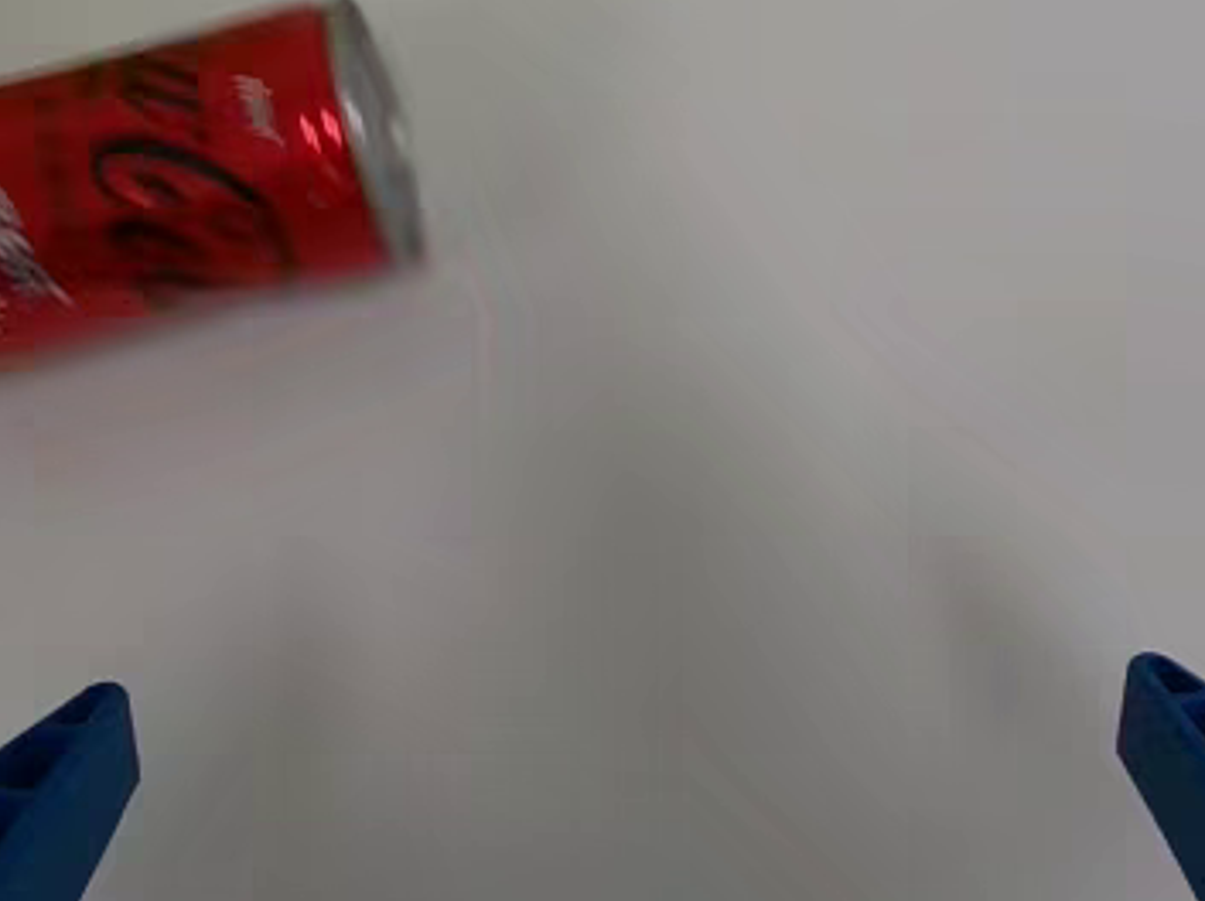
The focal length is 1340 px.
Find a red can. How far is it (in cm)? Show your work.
Pixel: (5, 223)
Edges: (74, 67), (136, 322)
Apparent size = √((136 - 74)² + (322 - 67)²) = 262 px
Actual size ≈ 4.6 cm
Distance = focal length × actual size / apparent size = 1340 × 4.6 / 262 = 23.5 cm
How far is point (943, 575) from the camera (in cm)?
23.6
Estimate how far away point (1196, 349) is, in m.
0.248
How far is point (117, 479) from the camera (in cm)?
25.7
